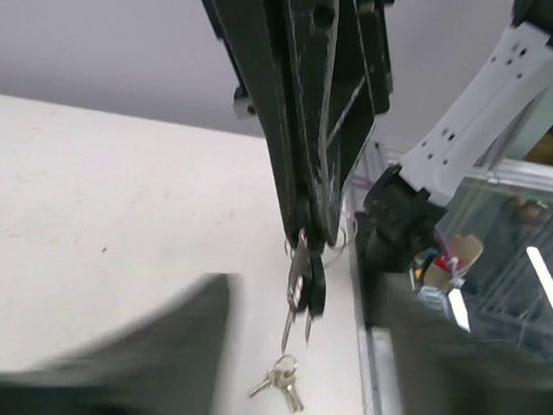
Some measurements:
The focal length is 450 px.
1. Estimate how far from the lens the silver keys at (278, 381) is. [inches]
17.7 in
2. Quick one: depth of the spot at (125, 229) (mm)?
579 mm
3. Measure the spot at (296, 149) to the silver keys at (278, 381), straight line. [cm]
35.0 cm
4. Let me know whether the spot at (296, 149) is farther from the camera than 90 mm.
yes
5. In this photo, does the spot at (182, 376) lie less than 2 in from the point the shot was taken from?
no
